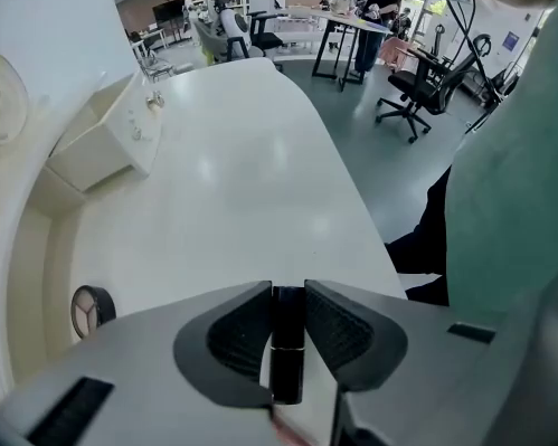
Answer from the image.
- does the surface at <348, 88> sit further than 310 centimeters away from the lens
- No.
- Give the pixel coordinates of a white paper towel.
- Not in frame.
